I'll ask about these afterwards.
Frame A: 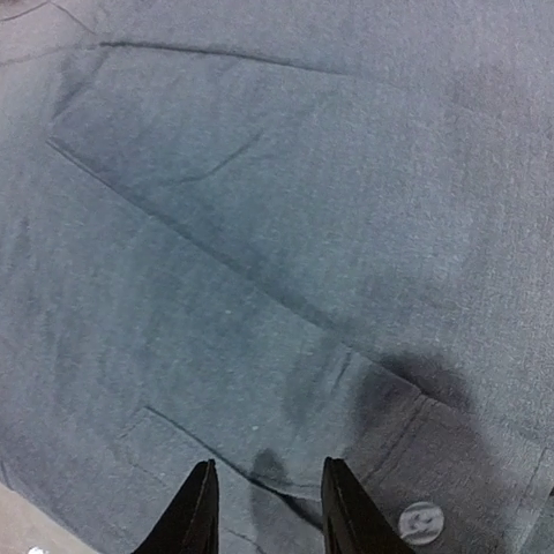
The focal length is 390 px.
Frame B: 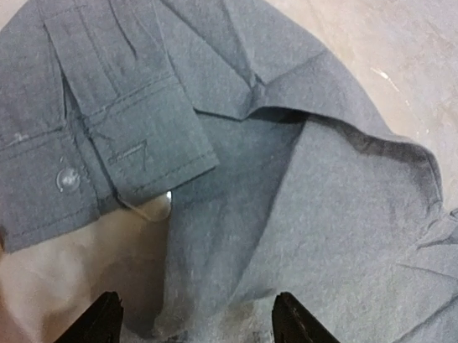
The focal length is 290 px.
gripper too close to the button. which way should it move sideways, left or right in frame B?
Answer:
right
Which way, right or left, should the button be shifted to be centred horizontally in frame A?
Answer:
left
